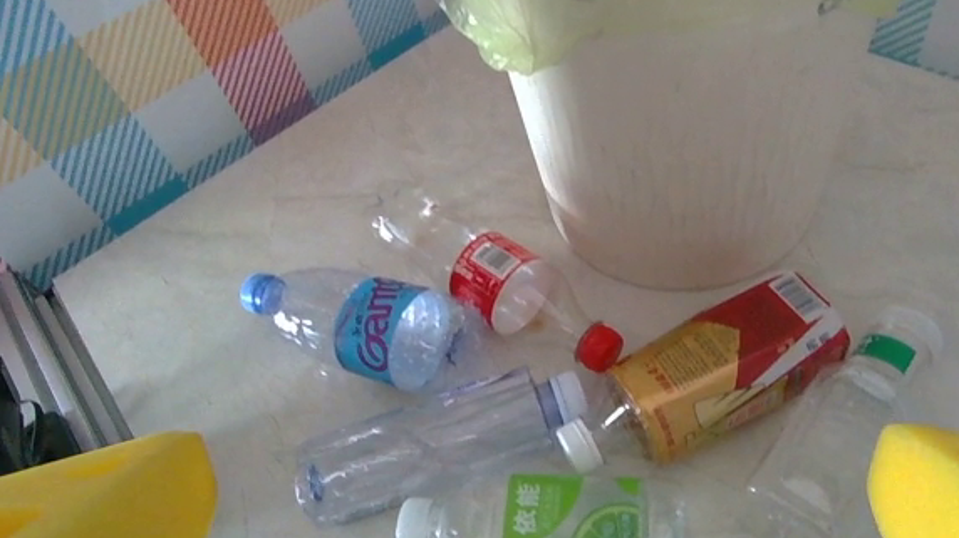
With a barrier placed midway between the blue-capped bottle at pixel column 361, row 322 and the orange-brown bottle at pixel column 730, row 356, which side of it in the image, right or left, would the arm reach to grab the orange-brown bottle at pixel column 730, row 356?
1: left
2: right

2: right

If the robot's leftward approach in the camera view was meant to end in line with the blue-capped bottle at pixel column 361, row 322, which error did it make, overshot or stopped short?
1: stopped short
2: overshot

1: stopped short

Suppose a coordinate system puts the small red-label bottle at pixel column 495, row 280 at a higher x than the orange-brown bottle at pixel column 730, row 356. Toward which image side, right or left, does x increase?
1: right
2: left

2: left

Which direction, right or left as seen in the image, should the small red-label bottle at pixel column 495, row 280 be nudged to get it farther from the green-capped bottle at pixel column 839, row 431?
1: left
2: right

1: left

